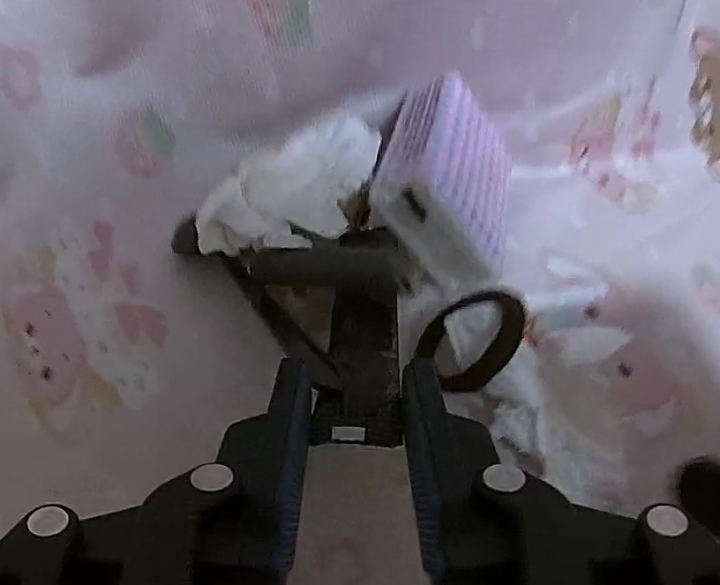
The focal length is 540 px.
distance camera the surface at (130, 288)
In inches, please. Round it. 8
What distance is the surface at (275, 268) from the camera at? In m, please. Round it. 0.18
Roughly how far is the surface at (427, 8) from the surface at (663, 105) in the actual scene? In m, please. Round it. 0.15
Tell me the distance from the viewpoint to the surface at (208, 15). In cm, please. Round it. 18
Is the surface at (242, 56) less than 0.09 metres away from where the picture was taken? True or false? False
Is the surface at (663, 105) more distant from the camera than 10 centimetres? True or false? True
